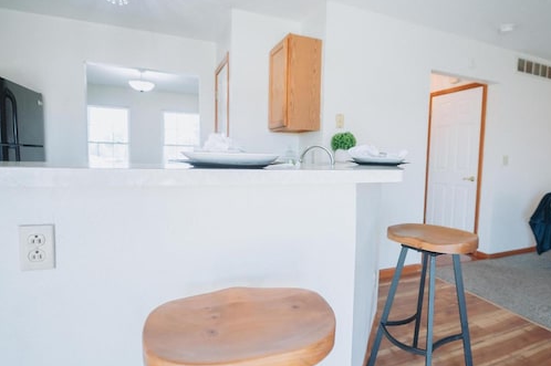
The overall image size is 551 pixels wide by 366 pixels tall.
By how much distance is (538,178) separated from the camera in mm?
3678

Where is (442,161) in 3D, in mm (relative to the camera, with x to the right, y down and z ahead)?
(2216, -280, 3876)

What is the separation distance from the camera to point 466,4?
2.40 meters

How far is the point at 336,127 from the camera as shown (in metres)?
2.66

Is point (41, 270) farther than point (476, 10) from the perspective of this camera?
No

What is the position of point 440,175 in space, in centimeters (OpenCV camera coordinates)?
(222, -10, 391)

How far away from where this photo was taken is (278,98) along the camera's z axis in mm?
2725

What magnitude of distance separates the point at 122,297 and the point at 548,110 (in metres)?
4.95

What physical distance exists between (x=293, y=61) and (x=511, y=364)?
2518 millimetres

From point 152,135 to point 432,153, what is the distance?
18.6 feet

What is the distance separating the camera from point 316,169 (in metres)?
0.95

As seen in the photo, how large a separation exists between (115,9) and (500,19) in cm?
353

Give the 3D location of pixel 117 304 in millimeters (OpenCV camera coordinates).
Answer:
(-444, 346, 916)

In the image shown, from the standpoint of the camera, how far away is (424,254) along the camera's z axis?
1483 millimetres

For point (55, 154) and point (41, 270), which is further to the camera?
point (55, 154)

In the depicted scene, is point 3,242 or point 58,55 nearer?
point 3,242

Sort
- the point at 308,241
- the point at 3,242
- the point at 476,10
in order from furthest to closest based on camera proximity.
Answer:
1. the point at 476,10
2. the point at 308,241
3. the point at 3,242

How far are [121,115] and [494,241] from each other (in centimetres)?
705

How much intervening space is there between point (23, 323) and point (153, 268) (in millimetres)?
327

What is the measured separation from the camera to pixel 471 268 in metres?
3.13

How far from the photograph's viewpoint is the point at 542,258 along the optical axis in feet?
11.2

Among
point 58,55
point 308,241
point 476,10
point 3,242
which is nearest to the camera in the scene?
point 3,242

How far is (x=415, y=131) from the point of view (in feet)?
9.69
